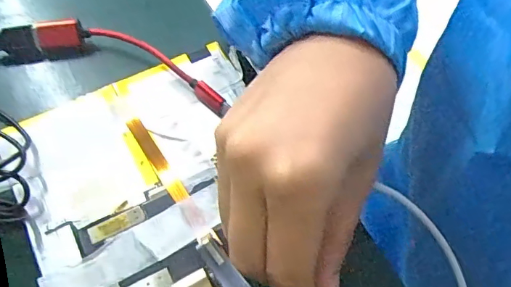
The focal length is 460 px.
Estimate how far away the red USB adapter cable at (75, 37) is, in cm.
25.5
